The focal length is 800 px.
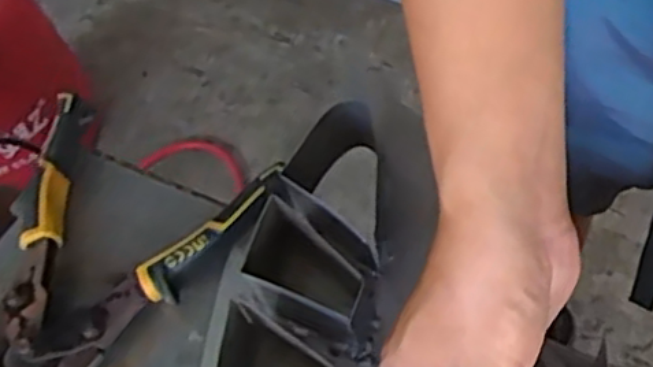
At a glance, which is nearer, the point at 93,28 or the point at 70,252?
the point at 70,252

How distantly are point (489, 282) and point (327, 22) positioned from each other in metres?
1.349

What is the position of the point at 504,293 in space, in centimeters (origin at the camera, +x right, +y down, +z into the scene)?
(7.0, 4.4, 31.2)

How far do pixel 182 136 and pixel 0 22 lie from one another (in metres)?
0.364

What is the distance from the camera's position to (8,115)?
1326 mm

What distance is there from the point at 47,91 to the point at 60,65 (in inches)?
1.88

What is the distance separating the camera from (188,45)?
1649 millimetres

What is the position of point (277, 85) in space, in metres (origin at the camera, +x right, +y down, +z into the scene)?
(-0.092, -0.189, 1.556)

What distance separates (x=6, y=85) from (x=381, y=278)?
994 millimetres

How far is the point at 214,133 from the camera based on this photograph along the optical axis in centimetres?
150.9

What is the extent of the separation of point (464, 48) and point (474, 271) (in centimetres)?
9.0

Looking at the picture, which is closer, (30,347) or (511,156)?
(511,156)

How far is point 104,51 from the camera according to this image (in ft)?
5.430

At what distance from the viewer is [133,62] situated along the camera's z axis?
1.638 m

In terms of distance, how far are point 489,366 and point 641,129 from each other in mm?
275

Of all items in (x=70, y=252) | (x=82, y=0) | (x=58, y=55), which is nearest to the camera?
(x=70, y=252)

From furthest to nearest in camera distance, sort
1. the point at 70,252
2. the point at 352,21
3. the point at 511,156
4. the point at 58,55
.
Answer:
the point at 352,21 → the point at 58,55 → the point at 70,252 → the point at 511,156

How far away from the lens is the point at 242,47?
5.351 feet

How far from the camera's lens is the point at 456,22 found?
1.033 feet

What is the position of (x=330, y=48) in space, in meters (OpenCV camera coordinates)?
(0.009, -0.266, 1.575)

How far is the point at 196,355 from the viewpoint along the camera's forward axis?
47.3cm

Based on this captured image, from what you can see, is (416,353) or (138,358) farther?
(138,358)

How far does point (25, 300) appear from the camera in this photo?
485 mm
